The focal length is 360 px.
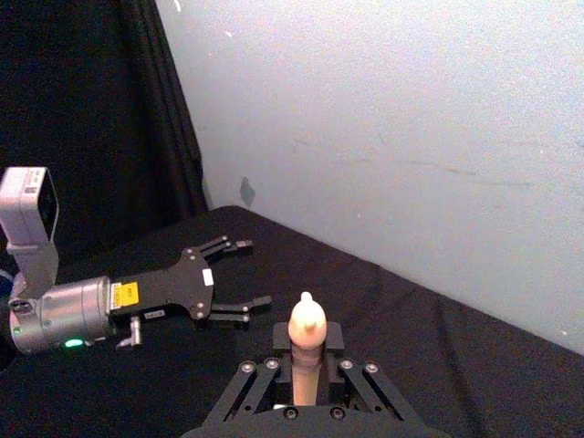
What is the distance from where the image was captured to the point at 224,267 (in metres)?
0.632

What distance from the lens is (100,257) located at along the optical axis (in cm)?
73.3

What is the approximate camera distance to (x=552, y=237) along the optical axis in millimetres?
359

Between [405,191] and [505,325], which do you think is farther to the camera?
[405,191]

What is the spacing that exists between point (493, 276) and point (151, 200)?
32.49 inches

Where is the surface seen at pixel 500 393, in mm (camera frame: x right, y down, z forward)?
(204, 169, 345)

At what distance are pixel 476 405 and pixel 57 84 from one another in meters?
0.935

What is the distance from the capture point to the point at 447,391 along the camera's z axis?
1.165 feet

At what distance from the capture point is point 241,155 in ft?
2.561

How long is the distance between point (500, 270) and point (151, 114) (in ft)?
2.667

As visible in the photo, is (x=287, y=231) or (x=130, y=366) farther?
(x=287, y=231)

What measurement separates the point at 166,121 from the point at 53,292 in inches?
25.35

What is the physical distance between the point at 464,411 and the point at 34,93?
932 millimetres

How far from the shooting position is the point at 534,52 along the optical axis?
0.314 metres

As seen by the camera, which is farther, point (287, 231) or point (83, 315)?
point (287, 231)

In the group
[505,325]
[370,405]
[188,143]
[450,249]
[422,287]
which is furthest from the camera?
[188,143]

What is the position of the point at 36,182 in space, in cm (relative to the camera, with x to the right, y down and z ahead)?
(-16.5, -2.4, 23.2)

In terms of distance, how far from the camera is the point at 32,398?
0.413 meters

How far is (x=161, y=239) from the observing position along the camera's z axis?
763 mm

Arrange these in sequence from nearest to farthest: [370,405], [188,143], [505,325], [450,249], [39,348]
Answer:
1. [370,405]
2. [39,348]
3. [505,325]
4. [450,249]
5. [188,143]

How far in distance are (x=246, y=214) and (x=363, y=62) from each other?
44.9 cm

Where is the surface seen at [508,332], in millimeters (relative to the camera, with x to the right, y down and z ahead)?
(249, 129, 406)

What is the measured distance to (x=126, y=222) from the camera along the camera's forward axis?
938 mm
